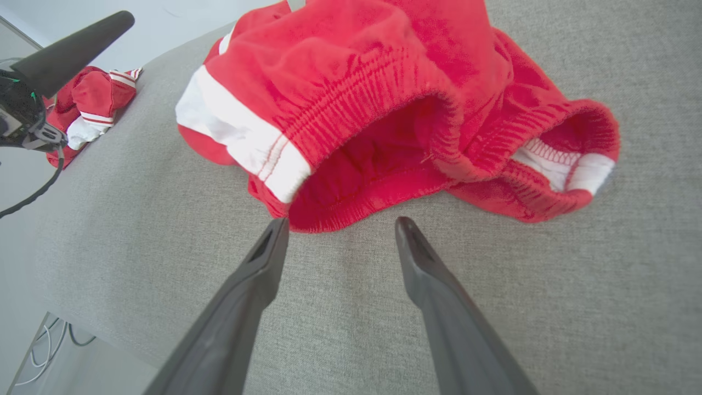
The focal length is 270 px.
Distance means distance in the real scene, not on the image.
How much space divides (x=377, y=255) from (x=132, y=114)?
1.328 feet

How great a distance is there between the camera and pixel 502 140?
102mm

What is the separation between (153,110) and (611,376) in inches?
17.56

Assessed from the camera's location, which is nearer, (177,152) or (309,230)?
(309,230)

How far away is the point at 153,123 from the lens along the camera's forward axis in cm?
30.8

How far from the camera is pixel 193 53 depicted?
38.1 centimetres

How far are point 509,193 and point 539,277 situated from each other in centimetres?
3.7

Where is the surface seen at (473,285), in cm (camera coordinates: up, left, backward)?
(-4.0, -5.6, -11.9)

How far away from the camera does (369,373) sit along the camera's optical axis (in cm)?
12.6

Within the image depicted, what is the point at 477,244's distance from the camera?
12.4 centimetres

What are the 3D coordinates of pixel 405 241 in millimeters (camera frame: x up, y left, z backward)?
(-15, -19, -90)

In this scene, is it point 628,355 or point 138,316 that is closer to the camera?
point 628,355

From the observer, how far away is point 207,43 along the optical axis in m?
0.378

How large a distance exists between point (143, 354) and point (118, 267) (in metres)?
0.087

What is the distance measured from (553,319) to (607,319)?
0.018 m

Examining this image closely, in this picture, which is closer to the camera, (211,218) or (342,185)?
(342,185)

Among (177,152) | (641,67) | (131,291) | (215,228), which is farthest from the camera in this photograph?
(177,152)

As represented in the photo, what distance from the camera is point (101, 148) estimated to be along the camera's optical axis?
1.173 ft

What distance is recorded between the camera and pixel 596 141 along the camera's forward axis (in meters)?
0.104

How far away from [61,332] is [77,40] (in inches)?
42.18

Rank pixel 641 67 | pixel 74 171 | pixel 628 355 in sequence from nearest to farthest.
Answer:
pixel 628 355, pixel 641 67, pixel 74 171

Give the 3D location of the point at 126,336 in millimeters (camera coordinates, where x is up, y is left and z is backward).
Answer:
(-118, 187, -219)

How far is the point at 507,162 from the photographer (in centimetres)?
10.1
